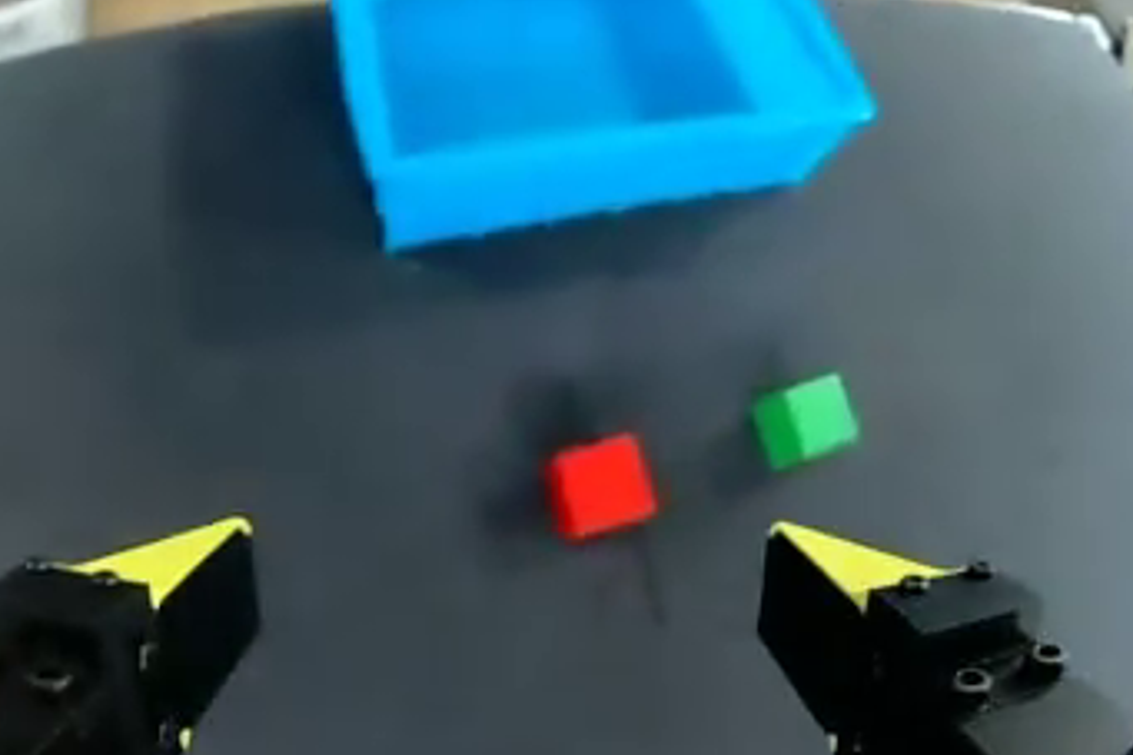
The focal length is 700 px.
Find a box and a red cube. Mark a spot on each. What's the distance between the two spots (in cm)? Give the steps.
Box: at (596, 177), depth ≈ 28.8 cm
Red cube: at (603, 480), depth ≈ 24.5 cm
Difference across the image ≈ 11.4 cm
Depth difference = 28.8 - 24.5 = 4.3 cm
Straight-line distance = sqrt(difference across the image^2 + depth difference^2) = sqrt(11.4^2 + 4.3^2) = 12.2 cm
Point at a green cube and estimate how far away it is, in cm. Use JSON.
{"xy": [805, 420], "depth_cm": 26.7}
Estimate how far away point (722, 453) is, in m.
0.285
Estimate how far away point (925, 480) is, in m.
0.294
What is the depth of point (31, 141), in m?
0.288
